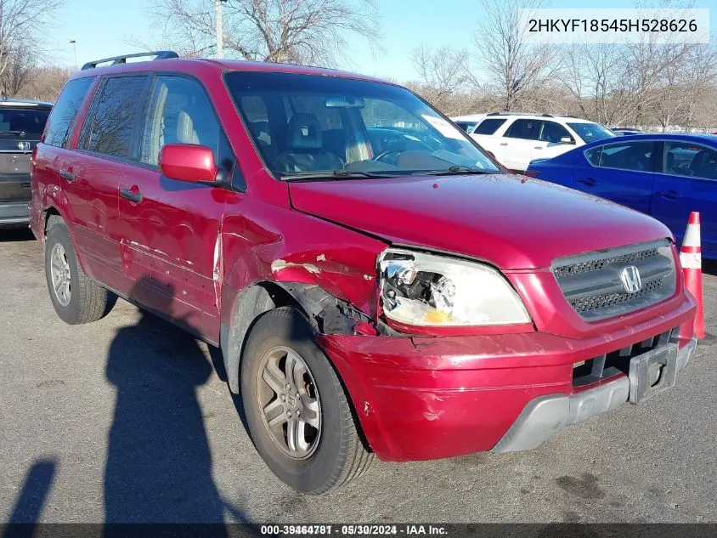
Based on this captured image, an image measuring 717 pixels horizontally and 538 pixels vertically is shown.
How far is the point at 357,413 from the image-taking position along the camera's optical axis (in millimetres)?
2557

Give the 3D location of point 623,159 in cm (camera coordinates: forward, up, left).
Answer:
(792, 131, -318)

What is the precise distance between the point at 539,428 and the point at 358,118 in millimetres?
2172

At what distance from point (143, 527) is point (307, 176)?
170 cm

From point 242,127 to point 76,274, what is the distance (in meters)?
2.39

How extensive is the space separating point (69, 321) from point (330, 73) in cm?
290

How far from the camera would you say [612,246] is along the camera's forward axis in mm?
2727

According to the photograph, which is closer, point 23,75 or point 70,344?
point 70,344

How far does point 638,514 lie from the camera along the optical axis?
281 cm

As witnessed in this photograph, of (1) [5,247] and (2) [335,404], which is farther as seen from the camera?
(1) [5,247]

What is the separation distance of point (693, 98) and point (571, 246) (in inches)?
1022

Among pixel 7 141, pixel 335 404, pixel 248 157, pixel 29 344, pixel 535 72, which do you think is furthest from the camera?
pixel 535 72

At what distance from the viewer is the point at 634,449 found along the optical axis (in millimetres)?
3376

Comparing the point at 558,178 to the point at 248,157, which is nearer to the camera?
the point at 248,157

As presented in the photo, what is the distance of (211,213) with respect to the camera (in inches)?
131

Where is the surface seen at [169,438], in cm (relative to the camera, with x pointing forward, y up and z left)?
(341, -87, 98)

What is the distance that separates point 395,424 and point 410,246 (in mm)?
666

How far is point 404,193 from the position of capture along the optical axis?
295 centimetres

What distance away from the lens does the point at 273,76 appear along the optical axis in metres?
3.73

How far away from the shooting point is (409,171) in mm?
3492

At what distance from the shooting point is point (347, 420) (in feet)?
8.44

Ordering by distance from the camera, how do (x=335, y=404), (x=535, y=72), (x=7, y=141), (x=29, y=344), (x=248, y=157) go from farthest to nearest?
(x=535, y=72), (x=7, y=141), (x=29, y=344), (x=248, y=157), (x=335, y=404)

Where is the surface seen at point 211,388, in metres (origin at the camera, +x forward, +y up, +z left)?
(4.06, -0.74, 0.90)
